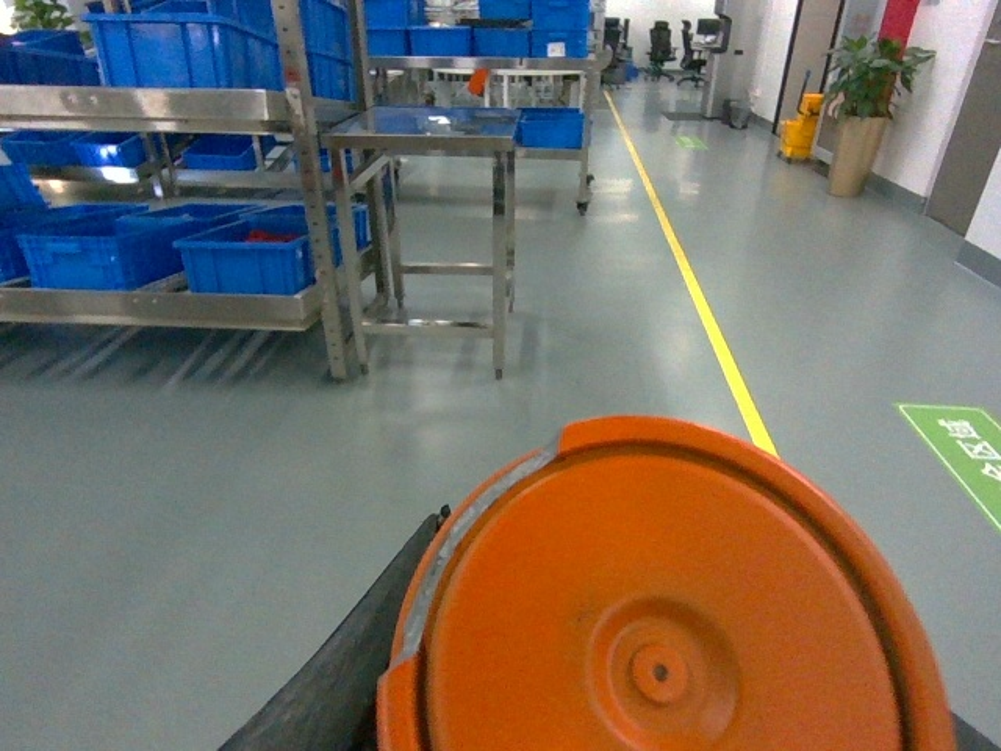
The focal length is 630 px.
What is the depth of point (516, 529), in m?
0.076
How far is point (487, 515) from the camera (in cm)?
7.6
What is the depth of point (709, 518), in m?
0.072
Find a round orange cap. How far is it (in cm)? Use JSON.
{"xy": [674, 610], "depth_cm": 7.5}
